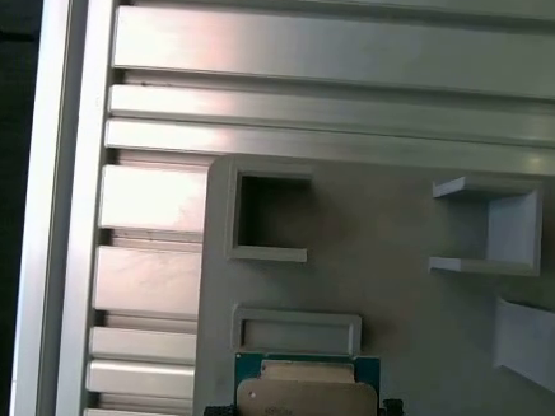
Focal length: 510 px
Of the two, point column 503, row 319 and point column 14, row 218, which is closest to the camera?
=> point column 503, row 319
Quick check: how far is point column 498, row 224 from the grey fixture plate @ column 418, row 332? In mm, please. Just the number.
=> 62
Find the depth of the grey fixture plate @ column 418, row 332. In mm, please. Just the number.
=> 237
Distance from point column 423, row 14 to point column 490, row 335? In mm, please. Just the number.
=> 161
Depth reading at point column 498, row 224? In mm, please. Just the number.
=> 229
